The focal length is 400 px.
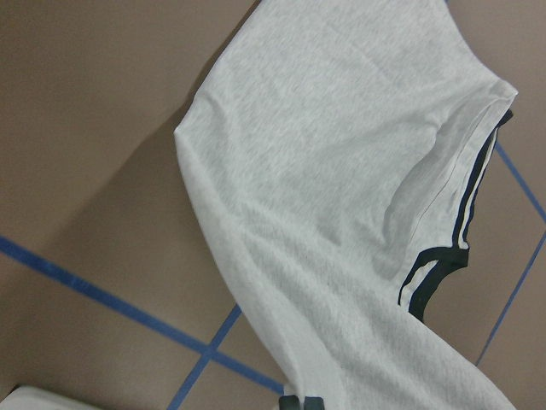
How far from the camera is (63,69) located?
0.286 m

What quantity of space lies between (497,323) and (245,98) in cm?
50.7

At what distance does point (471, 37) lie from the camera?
0.476 metres

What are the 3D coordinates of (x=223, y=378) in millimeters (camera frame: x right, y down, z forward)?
(-48, 166, 384)

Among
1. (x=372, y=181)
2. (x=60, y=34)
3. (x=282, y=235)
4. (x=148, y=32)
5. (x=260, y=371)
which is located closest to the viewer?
(x=60, y=34)

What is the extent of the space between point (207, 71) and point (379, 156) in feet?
0.661

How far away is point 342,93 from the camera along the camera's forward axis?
0.387 metres

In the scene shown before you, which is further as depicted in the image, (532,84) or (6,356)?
(532,84)

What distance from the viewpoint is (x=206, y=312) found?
365 mm

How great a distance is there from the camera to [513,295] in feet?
1.950

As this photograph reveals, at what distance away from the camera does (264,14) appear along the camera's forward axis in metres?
0.346

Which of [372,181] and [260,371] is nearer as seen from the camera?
[260,371]

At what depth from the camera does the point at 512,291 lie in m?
0.592

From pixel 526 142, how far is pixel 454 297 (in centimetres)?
24.2

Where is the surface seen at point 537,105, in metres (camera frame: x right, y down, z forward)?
(0.370, -0.143, 0.554)

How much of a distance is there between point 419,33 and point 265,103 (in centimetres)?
20.2

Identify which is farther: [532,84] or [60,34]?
[532,84]

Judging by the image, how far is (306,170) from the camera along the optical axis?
0.380 metres

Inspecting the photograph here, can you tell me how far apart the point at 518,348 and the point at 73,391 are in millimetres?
629

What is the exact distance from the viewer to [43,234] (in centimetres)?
29.6

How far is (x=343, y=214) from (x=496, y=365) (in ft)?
1.313

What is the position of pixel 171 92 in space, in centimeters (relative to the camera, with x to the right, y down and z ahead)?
(-8.3, -9.3, 32.3)

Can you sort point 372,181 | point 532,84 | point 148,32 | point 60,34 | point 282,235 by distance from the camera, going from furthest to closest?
point 532,84 > point 372,181 > point 282,235 > point 148,32 > point 60,34
